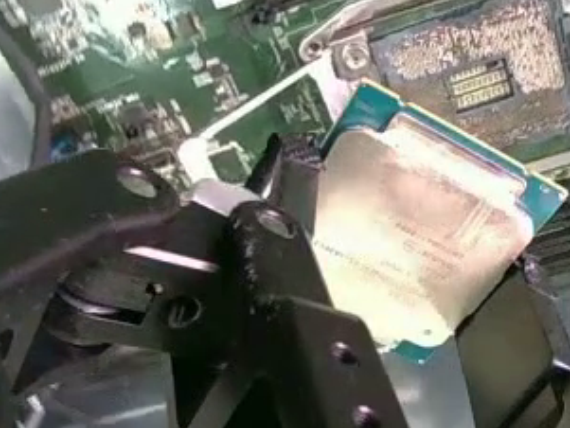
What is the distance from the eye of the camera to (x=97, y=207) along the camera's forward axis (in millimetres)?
97

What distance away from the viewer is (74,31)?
0.824 feet

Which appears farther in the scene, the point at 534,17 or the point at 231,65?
the point at 231,65

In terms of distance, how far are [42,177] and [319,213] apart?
0.188 feet

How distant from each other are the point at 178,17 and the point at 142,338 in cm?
16.1

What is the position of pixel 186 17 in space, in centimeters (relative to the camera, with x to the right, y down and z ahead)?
(-3.0, -6.1, 24.4)

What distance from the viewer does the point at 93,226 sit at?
93 millimetres

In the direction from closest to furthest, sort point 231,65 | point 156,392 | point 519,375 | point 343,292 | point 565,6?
point 519,375
point 343,292
point 565,6
point 231,65
point 156,392

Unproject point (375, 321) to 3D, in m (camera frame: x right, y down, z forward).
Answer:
(0.019, 0.022, 0.154)

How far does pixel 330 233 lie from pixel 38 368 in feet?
0.212

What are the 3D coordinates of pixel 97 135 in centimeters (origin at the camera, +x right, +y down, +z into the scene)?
(-6.4, -2.7, 26.9)

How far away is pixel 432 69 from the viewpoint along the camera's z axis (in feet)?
0.779

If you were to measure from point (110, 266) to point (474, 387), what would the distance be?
0.246ft

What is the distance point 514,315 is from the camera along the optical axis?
0.452 ft

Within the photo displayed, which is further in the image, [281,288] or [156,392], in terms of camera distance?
[156,392]

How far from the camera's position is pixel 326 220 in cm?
14.2

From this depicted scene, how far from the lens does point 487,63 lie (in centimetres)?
23.5

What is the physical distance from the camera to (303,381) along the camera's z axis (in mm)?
79

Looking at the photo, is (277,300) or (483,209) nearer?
(277,300)

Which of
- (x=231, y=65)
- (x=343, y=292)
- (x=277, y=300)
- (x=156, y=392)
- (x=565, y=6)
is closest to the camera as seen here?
(x=277, y=300)

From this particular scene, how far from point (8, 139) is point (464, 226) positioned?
0.203 m

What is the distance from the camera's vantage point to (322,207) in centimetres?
14.1
